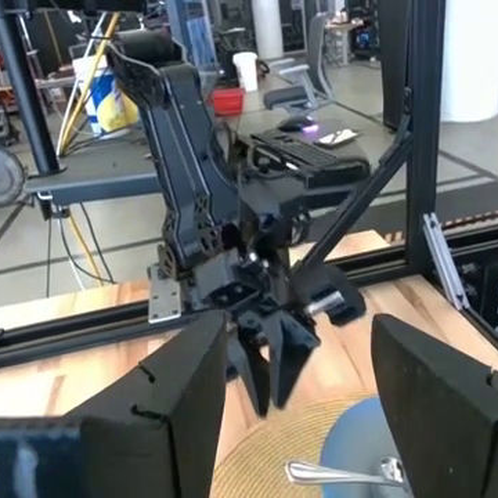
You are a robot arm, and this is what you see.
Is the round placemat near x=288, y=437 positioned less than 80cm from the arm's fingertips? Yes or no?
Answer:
yes
